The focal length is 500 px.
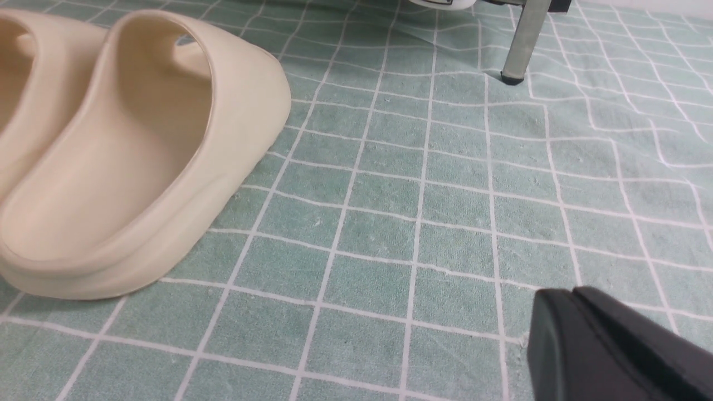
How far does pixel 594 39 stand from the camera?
1.906 feet

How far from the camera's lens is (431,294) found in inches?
11.07

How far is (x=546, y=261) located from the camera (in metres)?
0.309

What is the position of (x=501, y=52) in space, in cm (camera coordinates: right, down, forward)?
(15.1, -15.8, 52.6)

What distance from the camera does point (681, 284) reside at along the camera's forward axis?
305mm

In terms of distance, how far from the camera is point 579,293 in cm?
11.4

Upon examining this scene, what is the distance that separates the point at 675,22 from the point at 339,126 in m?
0.516

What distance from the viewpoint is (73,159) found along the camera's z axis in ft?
0.962

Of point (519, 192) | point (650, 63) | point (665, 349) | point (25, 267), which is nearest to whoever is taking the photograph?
point (665, 349)

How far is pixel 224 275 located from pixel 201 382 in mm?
63

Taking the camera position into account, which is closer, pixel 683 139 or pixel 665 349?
pixel 665 349

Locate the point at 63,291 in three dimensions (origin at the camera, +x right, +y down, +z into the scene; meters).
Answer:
(-0.143, 0.042, 0.247)

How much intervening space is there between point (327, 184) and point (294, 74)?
6.07 inches

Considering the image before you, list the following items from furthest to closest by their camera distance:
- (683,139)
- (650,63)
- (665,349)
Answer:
(650,63), (683,139), (665,349)

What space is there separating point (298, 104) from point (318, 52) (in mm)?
99

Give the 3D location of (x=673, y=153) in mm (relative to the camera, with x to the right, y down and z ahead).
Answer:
(258, -42, 412)

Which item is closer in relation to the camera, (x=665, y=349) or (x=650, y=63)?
(x=665, y=349)

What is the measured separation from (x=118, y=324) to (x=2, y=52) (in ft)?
0.661

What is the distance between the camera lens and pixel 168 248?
0.268m

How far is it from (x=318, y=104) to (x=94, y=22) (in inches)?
10.23

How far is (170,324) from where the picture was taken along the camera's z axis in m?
0.252

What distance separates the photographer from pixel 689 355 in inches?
3.43

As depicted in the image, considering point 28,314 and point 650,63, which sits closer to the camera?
point 28,314
